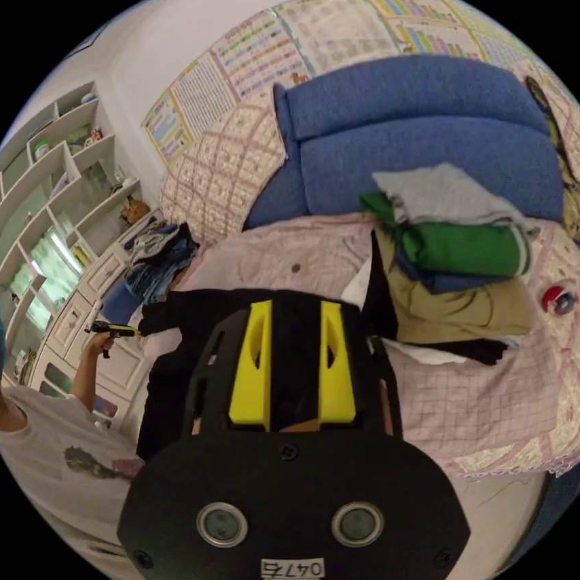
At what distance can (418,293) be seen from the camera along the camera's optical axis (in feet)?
0.88

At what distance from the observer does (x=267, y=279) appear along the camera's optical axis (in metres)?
0.73

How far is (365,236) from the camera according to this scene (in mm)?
679

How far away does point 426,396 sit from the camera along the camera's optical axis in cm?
26.0

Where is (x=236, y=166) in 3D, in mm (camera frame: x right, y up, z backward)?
(-286, 654, -879)

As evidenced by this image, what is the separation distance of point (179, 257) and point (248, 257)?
638mm

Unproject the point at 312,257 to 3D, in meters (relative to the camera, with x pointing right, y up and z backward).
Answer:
(0.082, 0.125, -0.711)

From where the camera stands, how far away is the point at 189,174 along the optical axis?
1.07 m

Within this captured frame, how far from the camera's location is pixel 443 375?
26.5 centimetres

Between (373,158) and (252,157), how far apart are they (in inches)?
22.45

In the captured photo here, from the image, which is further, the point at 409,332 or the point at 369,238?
the point at 369,238

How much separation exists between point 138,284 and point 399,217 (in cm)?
141.2

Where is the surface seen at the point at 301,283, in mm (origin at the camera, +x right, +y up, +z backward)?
(39, 23, -635)

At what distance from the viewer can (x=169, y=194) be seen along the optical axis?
1.26 m

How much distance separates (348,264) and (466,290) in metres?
0.37

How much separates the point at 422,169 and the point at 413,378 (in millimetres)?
565

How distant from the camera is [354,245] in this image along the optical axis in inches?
25.70

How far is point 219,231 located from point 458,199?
3.985 ft

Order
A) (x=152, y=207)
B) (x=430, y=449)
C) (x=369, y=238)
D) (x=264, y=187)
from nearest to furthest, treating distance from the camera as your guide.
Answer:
(x=430, y=449) → (x=369, y=238) → (x=264, y=187) → (x=152, y=207)

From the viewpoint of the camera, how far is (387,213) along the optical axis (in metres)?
0.37

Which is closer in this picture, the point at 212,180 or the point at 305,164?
the point at 305,164

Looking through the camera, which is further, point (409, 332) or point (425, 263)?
point (409, 332)

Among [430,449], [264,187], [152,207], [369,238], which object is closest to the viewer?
[430,449]
